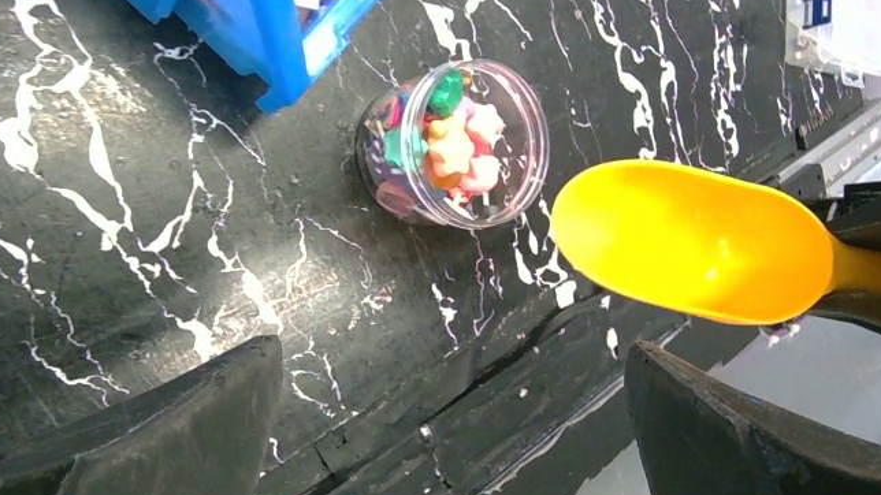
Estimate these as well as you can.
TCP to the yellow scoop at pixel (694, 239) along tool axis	3.8 inches.
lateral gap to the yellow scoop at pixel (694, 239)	Right by 4.2 inches.
